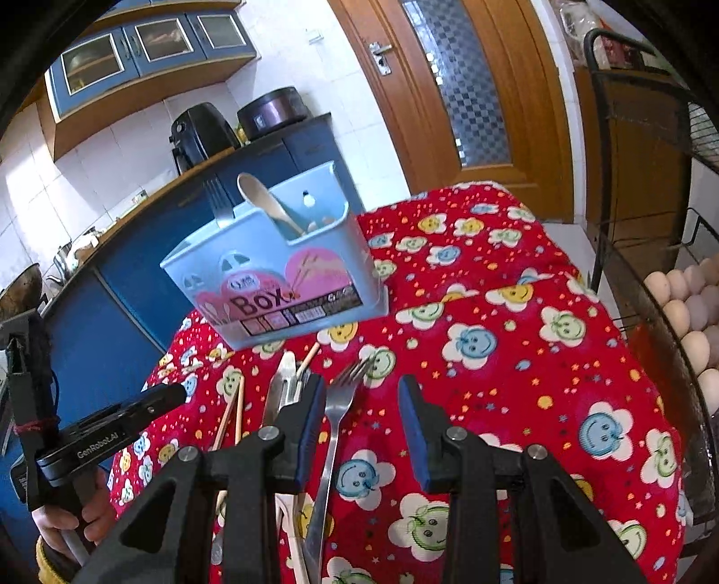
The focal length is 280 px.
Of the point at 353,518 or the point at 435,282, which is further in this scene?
the point at 435,282

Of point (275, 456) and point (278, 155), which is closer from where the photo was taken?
point (275, 456)

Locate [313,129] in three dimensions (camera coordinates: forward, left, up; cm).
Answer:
(107.8, 22.2, 86.2)

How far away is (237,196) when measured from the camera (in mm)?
776

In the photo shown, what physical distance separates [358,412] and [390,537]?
0.09m

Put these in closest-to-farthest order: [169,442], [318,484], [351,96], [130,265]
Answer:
1. [318,484]
2. [169,442]
3. [130,265]
4. [351,96]

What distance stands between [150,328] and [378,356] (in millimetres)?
647

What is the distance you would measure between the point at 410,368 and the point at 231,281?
0.538 feet

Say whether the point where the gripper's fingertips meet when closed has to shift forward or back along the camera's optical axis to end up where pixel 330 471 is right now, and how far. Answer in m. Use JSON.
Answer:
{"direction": "forward", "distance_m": 0.020}

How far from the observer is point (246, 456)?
0.209ft

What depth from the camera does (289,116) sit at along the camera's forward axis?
0.97 meters

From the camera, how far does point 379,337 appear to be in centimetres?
22.1

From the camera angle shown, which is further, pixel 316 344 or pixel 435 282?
pixel 435 282

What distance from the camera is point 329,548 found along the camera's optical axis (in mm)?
117

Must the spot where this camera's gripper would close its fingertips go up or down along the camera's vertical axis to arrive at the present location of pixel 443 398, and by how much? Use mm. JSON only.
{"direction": "down", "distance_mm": 19}

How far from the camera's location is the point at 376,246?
36.0cm

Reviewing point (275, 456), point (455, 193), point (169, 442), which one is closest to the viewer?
point (275, 456)

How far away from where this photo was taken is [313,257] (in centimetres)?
20.7

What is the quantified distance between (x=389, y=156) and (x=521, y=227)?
119.1 cm

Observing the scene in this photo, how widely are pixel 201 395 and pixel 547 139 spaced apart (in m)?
1.45

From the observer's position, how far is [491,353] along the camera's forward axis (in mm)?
171

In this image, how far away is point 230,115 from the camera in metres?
1.17

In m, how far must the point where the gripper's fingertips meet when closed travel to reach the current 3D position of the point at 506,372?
0.10

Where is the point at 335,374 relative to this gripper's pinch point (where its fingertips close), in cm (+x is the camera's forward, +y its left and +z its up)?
(8.7, 2.2, -1.4)

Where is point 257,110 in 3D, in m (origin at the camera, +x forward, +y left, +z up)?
(0.922, 0.461, 0.902)

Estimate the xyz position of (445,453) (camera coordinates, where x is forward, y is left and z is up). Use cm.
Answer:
(7.3, -2.6, -4.2)

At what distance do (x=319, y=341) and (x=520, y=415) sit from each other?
174mm
